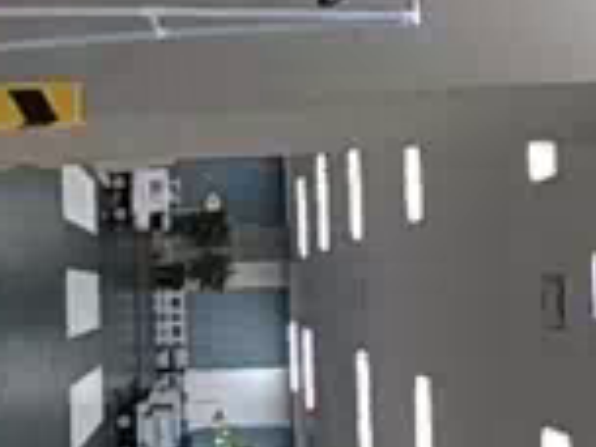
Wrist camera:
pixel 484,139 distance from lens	109.8 in.
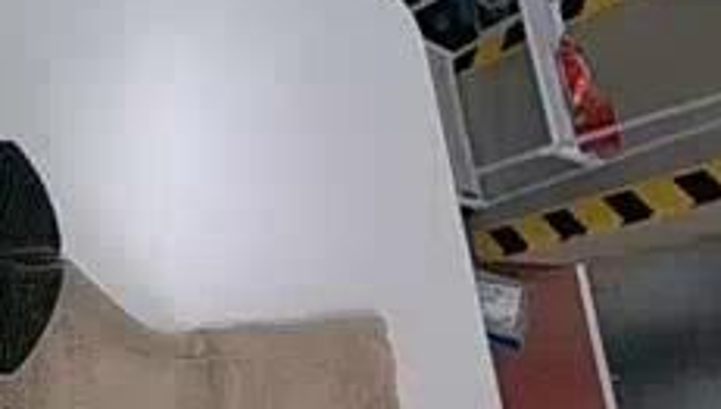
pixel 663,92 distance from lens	77.6 in.
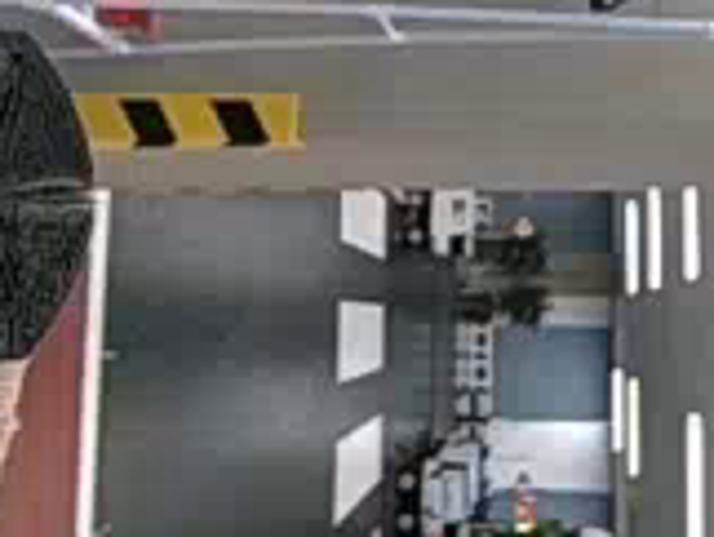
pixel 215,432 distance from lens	159.0 in.
